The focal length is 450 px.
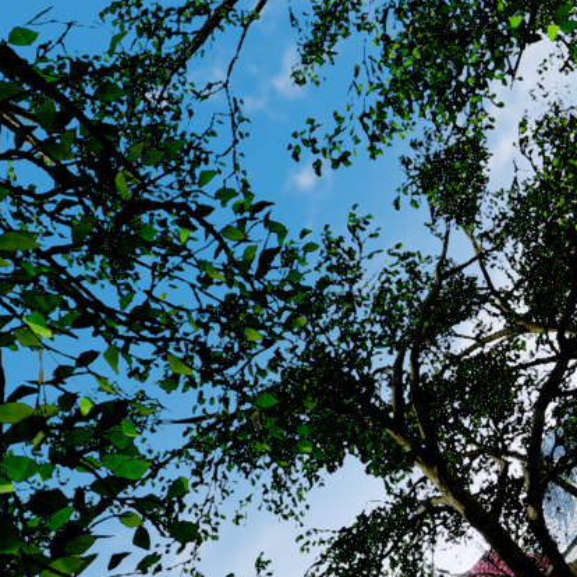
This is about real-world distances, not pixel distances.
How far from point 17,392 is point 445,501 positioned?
11.1 meters

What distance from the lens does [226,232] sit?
9.19ft

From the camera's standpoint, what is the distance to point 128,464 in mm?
1987

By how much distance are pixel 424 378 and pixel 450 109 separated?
11.1 meters

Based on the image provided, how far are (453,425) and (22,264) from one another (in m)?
13.0

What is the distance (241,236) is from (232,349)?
455 centimetres

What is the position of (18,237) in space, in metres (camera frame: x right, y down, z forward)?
(-0.88, -0.17, 1.59)

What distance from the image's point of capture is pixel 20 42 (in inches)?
82.8

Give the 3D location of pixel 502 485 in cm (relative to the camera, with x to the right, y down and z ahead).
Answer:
(456, 416, 906)

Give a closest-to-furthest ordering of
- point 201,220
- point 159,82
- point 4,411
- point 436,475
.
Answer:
point 4,411, point 201,220, point 159,82, point 436,475

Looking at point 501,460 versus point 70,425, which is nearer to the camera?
point 70,425

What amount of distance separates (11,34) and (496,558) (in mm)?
36836

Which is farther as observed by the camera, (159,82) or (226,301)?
(159,82)

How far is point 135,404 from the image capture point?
7.49ft

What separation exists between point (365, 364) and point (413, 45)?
17.7 feet

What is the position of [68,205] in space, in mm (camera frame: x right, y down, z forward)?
(-1171, -456, 2558)

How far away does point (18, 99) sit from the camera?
2.22m

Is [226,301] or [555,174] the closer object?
[226,301]

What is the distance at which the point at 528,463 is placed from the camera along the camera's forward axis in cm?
767

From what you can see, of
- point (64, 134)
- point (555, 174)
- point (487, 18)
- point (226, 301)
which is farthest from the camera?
point (555, 174)

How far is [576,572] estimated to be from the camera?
33681 mm

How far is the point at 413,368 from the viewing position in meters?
10.6

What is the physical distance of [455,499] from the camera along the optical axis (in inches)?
342
